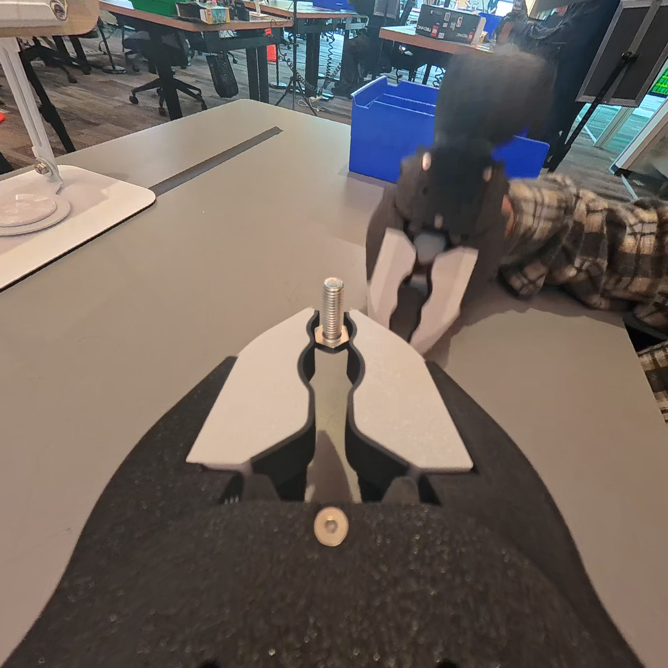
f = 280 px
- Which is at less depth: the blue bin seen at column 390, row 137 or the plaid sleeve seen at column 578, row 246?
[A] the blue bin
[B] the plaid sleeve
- [B]
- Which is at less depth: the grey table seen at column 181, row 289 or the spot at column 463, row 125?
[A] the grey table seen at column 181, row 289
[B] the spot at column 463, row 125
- [B]
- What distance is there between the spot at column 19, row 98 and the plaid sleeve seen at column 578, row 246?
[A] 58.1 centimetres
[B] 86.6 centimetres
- [A]
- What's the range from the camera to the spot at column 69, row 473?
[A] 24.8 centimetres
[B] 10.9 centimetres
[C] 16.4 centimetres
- [C]
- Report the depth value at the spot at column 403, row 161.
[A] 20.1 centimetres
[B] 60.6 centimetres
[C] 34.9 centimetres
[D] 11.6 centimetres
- [A]
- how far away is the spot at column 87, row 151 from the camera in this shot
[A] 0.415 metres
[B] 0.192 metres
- [A]
